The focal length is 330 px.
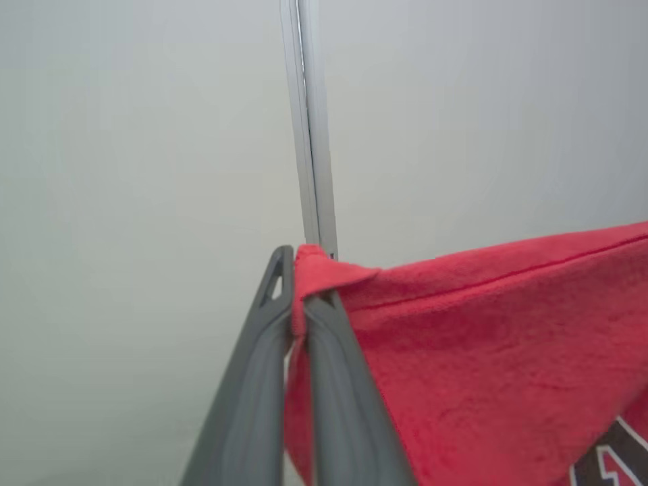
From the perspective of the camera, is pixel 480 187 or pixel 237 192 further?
pixel 480 187

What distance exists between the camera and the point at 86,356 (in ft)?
2.101

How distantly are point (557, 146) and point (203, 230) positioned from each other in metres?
0.822

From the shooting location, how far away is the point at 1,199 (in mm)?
545

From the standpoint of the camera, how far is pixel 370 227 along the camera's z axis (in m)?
0.723

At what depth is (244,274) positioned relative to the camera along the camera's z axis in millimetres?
678

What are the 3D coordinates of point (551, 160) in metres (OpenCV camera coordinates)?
(0.535, -0.193, 0.785)

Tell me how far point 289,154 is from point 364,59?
9.38 inches

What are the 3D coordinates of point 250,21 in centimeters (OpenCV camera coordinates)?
(-13.4, -40.8, 57.8)

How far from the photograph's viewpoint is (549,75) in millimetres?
738

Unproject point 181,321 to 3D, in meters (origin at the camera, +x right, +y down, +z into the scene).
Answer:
(-0.295, 0.163, 0.669)

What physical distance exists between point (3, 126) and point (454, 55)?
34.28 inches

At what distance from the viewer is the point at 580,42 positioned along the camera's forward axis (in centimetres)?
74.0

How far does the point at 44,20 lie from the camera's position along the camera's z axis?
1.639ft

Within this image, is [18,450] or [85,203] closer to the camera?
[85,203]

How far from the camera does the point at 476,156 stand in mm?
741

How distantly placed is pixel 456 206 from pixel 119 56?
0.737 m

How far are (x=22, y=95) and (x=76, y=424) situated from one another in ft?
2.189

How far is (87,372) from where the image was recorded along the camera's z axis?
0.648 meters

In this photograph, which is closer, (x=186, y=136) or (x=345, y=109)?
(x=186, y=136)

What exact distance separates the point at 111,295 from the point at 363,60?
68.4 centimetres
